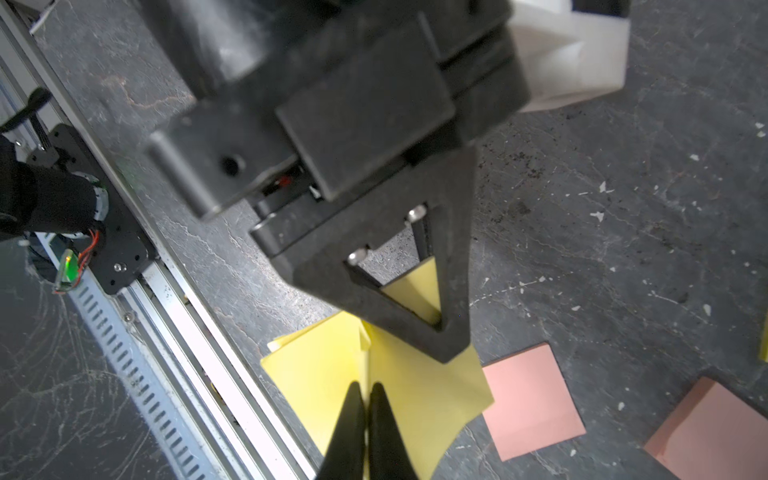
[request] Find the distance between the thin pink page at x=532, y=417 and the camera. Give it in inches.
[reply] 9.6 in
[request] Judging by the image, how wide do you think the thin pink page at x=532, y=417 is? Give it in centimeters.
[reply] 7.8 cm
